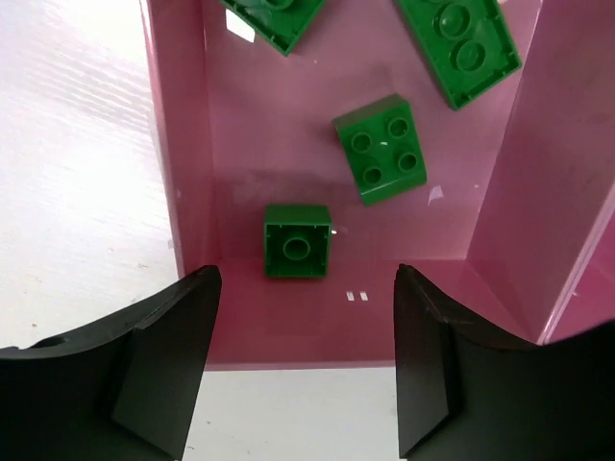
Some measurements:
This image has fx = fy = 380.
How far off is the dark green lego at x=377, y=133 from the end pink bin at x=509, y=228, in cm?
It's about 8 centimeters.
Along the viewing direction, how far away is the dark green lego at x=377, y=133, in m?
Around 0.16 meters.
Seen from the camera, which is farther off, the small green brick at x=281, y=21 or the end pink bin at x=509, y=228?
Farther: the end pink bin
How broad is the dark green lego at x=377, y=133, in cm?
Close to 3 centimeters.
